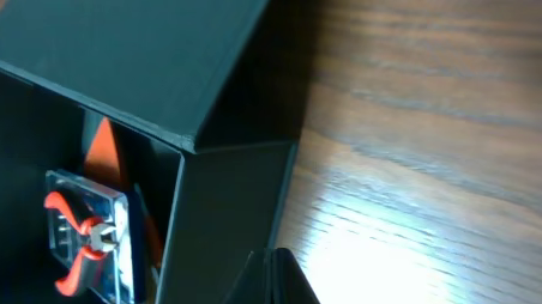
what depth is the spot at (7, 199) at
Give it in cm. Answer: Close to 28 cm.
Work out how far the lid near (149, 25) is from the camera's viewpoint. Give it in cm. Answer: Roughly 18 cm.
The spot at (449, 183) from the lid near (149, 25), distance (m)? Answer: About 0.15 m apart.
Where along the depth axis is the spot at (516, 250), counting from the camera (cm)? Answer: I'd say 16 cm.
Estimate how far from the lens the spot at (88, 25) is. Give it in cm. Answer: The depth is 20 cm.
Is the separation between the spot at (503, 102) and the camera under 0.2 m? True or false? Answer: true
